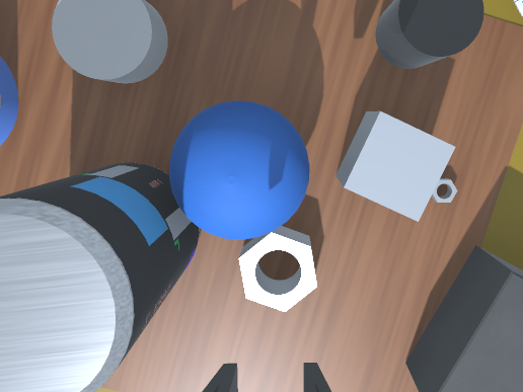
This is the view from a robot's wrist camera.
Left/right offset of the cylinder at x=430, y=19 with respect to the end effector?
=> The side-to-side move that centers the gripper on the cylinder at x=430, y=19 is 0.065m right.
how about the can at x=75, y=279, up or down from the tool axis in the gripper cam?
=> In my own camera frame, to point at the can at x=75, y=279 I have to go up.
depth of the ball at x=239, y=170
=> Relative to the camera, the ball at x=239, y=170 sits at a depth of 0.180m.
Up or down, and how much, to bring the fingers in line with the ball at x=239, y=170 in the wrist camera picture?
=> The TCP, moving up or down in the tool frame to center on the ball at x=239, y=170, needs to go 0.060m up.
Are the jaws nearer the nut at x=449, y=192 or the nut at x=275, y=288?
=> Comparing distances from the fingertips to the nut at x=449, y=192 and to the nut at x=275, y=288, the shorter one belongs to the nut at x=275, y=288.
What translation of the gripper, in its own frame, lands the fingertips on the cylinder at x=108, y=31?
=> The move that takes the tool tip to the cylinder at x=108, y=31, in its own frame, is 0.082m left, 0.122m up and 0.087m forward.
